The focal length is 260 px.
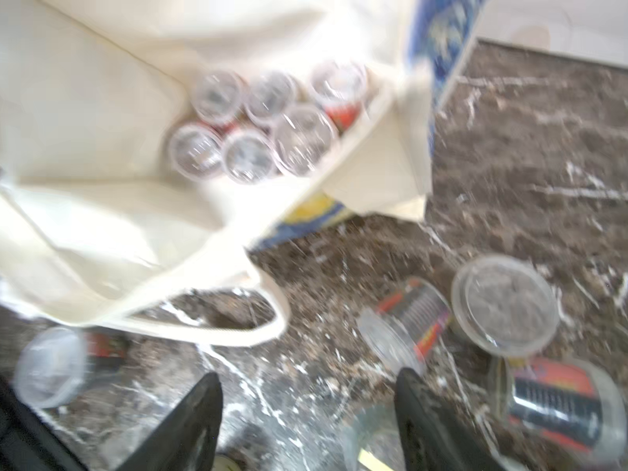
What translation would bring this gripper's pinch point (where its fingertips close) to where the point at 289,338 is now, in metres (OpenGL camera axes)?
(-0.026, -0.057, -0.200)

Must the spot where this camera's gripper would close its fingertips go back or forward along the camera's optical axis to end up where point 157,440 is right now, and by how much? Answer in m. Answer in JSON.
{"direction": "back", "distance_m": 0.032}

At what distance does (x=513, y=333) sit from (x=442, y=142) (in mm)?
242

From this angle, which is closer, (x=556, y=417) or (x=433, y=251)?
(x=556, y=417)

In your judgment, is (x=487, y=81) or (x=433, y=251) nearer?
(x=433, y=251)

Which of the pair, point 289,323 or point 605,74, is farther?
point 605,74

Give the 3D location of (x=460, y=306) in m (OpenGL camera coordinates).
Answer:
(0.129, -0.059, -0.236)

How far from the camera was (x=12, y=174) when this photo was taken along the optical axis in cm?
17.6

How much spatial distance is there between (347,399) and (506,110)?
407mm

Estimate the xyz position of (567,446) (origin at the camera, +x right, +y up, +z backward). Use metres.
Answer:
(0.192, -0.150, -0.205)

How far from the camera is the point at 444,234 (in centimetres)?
31.8

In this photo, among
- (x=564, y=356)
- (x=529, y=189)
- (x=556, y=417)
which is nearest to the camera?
(x=556, y=417)

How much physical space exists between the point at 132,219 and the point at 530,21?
603 mm

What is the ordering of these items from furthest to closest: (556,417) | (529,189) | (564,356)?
(529,189) > (564,356) > (556,417)

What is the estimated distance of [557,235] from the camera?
11.99 inches

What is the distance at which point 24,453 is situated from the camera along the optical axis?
28.2cm

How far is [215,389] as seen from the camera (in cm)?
8.8

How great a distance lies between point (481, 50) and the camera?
417mm

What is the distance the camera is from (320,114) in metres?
0.308

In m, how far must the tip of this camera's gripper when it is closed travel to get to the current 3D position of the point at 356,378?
0.204

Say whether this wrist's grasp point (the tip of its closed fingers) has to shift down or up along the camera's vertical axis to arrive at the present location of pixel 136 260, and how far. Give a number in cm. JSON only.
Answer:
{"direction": "up", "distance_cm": 3.0}

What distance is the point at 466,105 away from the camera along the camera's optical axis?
15.06 inches

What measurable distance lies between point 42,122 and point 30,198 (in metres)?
0.056

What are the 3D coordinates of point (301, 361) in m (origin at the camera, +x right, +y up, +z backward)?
(-0.014, -0.127, -0.285)

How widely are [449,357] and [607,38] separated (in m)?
0.491

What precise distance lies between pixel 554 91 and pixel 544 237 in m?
0.214

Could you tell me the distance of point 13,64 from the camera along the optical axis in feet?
0.571
